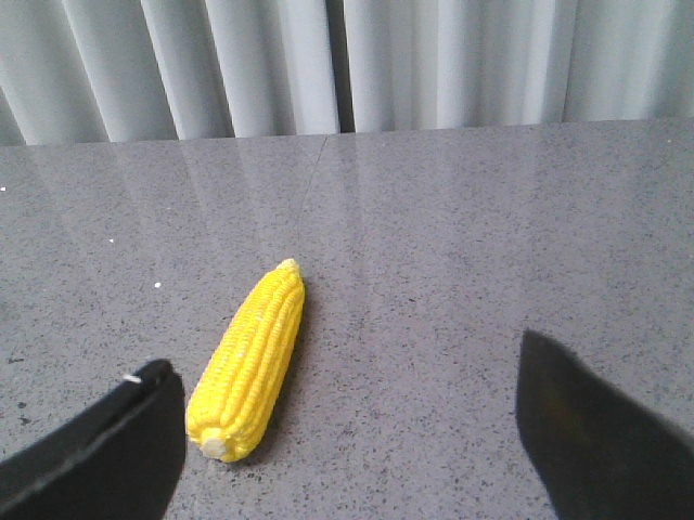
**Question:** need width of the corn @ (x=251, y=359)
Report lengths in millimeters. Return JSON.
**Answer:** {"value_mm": 49}

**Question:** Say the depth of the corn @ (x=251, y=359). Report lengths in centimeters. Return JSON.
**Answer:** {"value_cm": 33.6}

